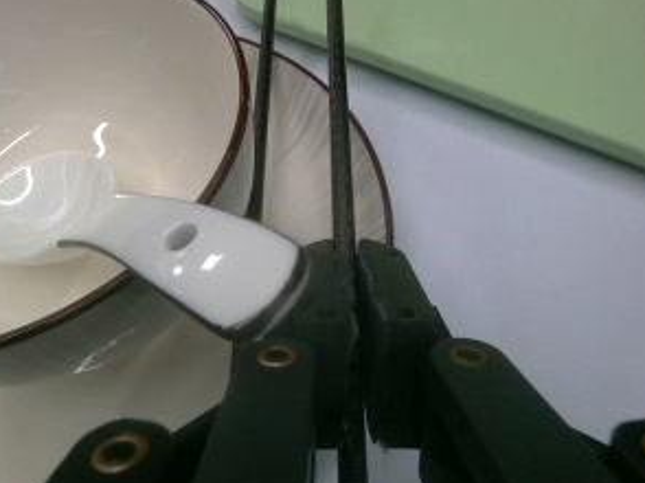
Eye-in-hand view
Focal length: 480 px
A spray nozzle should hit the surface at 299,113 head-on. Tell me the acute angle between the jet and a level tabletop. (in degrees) ~40 deg
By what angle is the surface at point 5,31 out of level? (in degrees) ~56 deg
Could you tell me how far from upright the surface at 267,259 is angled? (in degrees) ~79 deg
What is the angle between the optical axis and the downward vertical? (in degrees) ~30 deg
